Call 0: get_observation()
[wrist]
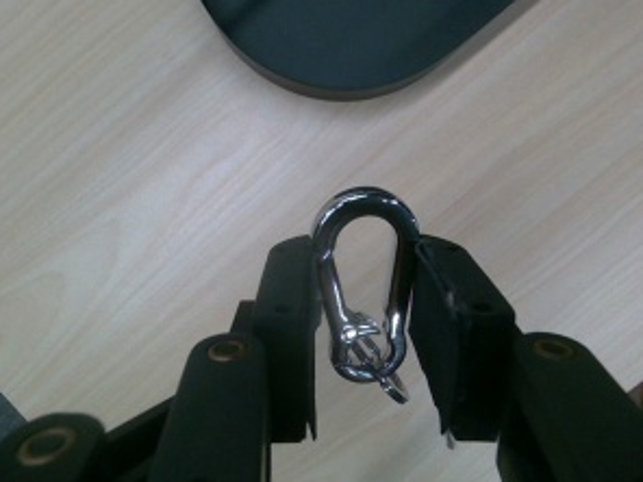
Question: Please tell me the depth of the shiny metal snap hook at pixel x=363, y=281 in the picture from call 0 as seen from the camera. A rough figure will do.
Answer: About 10in.

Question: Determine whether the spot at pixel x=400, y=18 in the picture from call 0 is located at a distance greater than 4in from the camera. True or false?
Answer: True.

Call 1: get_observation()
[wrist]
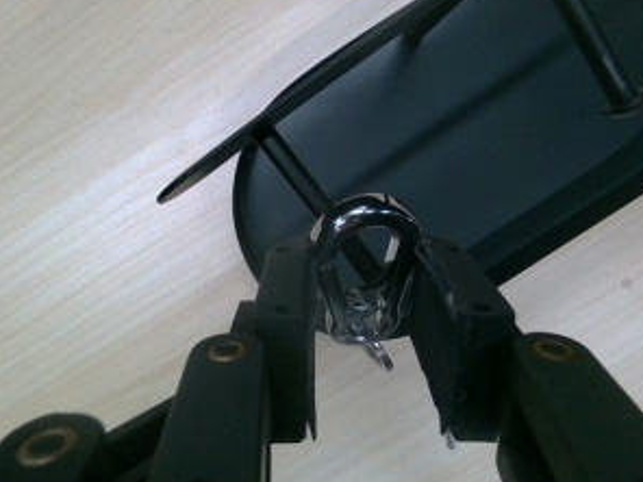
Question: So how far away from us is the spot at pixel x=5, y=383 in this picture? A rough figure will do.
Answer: About 11in.

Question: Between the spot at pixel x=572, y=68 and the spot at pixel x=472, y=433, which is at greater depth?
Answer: The spot at pixel x=572, y=68.

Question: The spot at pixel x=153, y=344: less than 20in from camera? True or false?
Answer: True.

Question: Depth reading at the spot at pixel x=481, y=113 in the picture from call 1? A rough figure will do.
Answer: About 11in.

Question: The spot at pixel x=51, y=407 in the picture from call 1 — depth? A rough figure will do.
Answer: About 11in.

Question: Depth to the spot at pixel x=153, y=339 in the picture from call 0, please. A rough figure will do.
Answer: About 10in.

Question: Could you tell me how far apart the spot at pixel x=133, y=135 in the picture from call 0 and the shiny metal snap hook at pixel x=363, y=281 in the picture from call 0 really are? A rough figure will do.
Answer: About 6in.

